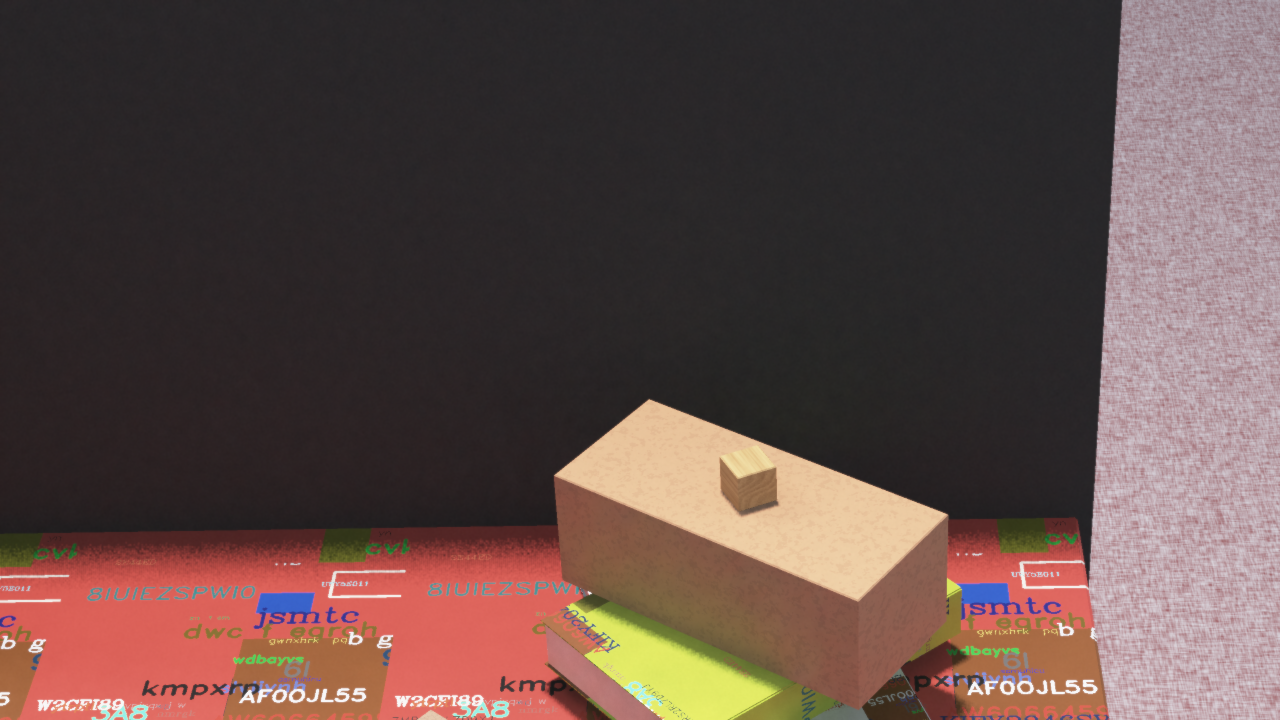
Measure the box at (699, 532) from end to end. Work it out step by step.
Physical size ≈ 25.1 cm
Endpoints: (554, 476), (940, 626)
Apparent size = sqrt((940 - 554)^2 + (626 - 476)^2) = 414 px
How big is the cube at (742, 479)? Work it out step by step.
Physical size ≈ 3.5 cm
Endpoints: (721, 486), (776, 470)
Apparent size = sqrt((776 - 721)^2 + (486 - 470)^2) = 57 px
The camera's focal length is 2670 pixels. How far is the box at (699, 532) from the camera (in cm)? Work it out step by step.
Depth = focal length * physical size / apparent size = 2670 * 25.1 / 414 = 161.9 cm
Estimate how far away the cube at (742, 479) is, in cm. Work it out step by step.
Depth = focal length * physical size / apparent size = 2670 * 3.5 / 57 = 163.9 cm
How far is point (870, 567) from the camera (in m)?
1.54
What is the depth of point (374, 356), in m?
1.74
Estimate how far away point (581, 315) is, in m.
1.71
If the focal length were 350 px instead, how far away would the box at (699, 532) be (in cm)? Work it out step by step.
Depth = focal length * physical size / apparent size = 350 * 25.1 / 414 = 21.2 cm
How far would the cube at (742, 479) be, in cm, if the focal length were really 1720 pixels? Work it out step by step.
Depth = focal length * physical size / apparent size = 1720 * 3.5 / 57 = 105.6 cm
